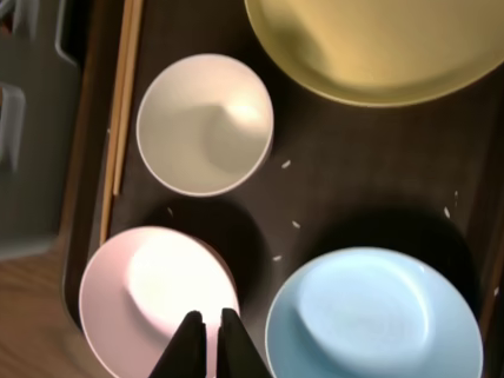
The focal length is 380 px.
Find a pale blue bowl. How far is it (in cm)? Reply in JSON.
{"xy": [372, 339], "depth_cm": 26.5}
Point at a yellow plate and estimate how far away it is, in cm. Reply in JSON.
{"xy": [380, 50], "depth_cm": 25.4}
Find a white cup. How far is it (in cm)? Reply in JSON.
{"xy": [205, 110], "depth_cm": 27.7}
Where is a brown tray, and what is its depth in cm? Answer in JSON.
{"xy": [386, 161], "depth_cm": 25.9}
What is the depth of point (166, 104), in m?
0.24
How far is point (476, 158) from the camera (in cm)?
24.3
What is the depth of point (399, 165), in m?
0.26
